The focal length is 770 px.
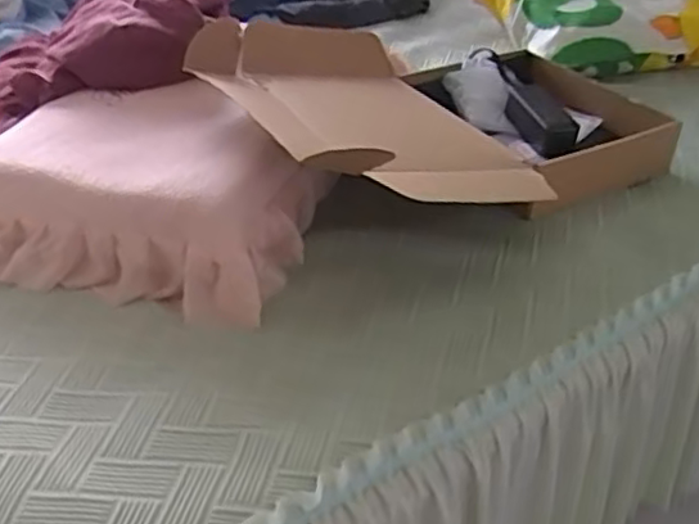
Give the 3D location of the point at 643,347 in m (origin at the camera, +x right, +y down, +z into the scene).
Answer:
(0.295, 0.086, 0.786)

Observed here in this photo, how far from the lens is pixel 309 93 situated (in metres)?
0.95

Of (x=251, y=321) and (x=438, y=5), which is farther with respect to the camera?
(x=438, y=5)

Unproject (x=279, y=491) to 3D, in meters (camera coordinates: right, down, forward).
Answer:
(-0.058, 0.191, 0.650)

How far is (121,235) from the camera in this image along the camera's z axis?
0.85 m

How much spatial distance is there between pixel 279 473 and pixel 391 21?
997mm

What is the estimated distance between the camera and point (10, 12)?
137.6 cm

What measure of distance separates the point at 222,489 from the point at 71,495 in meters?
0.13

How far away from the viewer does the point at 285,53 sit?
44.32 inches

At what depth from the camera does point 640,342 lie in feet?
2.57

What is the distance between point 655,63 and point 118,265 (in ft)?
2.71

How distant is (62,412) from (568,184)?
0.63 metres

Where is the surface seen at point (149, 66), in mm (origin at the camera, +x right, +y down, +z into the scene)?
(-281, -275, 1074)

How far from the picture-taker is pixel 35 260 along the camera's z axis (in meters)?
0.82

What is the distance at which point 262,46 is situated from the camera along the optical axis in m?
1.17

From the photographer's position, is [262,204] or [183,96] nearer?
[262,204]

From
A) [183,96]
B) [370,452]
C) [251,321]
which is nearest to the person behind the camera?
[370,452]

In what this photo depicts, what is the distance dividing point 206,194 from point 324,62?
36.0cm

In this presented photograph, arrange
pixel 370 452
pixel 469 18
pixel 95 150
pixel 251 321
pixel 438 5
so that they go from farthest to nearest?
pixel 438 5 > pixel 469 18 > pixel 95 150 > pixel 251 321 > pixel 370 452

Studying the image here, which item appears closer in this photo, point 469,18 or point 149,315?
point 149,315

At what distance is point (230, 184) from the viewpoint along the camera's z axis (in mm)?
852

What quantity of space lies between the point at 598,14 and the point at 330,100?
0.46 metres

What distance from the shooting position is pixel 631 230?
0.95 m
